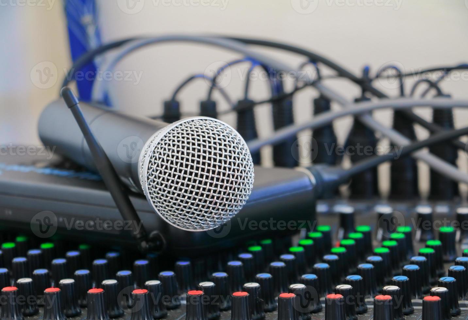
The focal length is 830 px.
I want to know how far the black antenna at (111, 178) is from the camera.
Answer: Maybe 16 inches.
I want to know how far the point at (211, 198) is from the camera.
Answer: Maybe 14 inches.
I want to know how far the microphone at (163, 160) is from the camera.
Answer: Maybe 14 inches.
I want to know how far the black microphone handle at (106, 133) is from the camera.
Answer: Maybe 17 inches.
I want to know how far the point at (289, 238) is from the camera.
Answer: Maybe 17 inches.
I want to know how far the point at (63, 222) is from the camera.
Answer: Maybe 17 inches.
